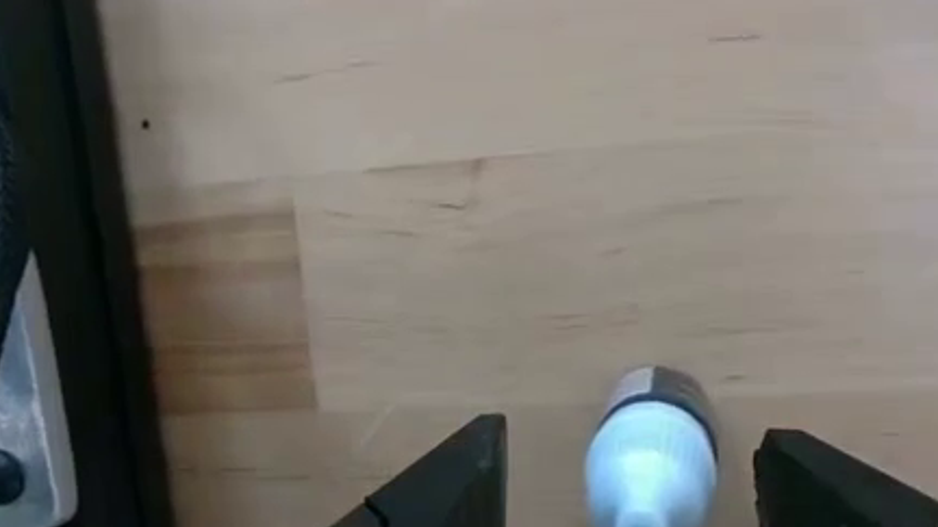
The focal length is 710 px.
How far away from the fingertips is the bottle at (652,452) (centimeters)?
about 2.0 cm

